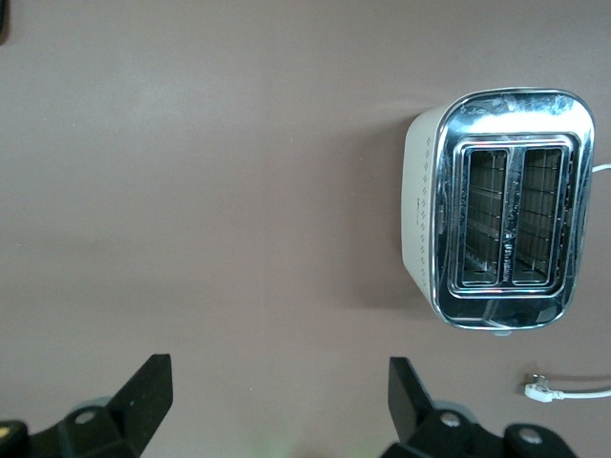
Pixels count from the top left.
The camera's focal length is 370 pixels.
(1) Is the toaster at (495, 188) on the left or right of the gripper as seen in the photo?
Solution: right
(2) Is the toaster at (495, 188) higher or lower than the gripper's aim point in the wrist camera, and by what distance (inches)?
Solution: up: 3.1
(3) How far in front of the tool tip does the toaster at (495, 188) sit along the gripper's pointing direction, ignoring sideways offset (inches)? Number only.
Solution: 9.4
